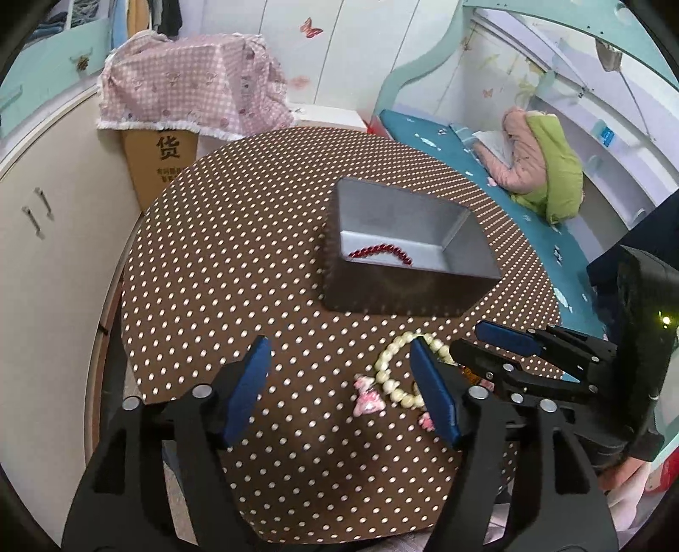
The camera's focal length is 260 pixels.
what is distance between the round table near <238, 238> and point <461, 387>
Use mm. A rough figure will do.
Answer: 225
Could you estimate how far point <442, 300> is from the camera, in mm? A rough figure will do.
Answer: 207
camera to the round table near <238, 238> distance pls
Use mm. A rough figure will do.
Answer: 237
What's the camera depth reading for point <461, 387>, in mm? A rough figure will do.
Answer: 74
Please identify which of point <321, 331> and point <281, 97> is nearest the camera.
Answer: point <321, 331>
